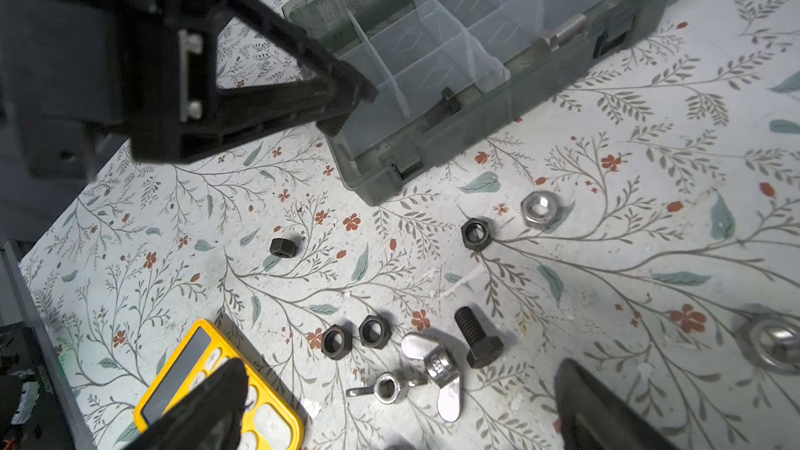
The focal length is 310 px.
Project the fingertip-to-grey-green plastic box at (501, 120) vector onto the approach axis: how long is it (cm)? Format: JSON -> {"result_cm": 20.6}
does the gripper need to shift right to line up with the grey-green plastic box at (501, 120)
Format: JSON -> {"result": true}
